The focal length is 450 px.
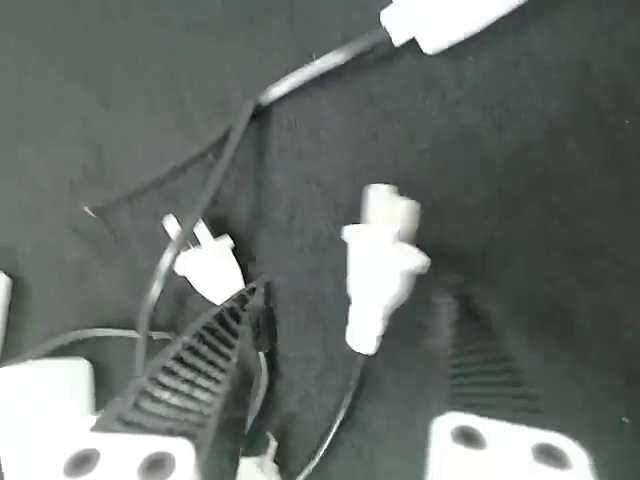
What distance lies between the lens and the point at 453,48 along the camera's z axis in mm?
155

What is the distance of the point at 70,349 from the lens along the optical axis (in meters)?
0.20

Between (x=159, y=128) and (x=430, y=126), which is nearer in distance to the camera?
(x=430, y=126)

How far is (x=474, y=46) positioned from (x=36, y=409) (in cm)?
21.0

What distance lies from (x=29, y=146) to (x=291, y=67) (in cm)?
13.3

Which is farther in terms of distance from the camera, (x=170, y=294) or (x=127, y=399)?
(x=170, y=294)

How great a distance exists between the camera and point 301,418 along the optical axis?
16.6 centimetres

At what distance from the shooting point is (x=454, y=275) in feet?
0.50

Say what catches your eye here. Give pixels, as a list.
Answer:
- white plug [380,265]

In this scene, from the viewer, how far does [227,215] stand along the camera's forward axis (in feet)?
0.59

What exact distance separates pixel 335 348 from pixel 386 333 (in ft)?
0.06

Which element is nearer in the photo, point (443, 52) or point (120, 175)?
point (443, 52)

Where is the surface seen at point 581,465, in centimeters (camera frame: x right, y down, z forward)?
(4.3, 3.8, 7.3)

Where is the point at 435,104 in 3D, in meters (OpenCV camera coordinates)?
(0.041, -0.044, 0.156)

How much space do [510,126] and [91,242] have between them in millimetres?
173

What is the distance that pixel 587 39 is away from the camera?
142mm

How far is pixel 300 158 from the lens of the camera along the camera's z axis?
0.559 feet

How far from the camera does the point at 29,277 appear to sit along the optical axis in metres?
0.21
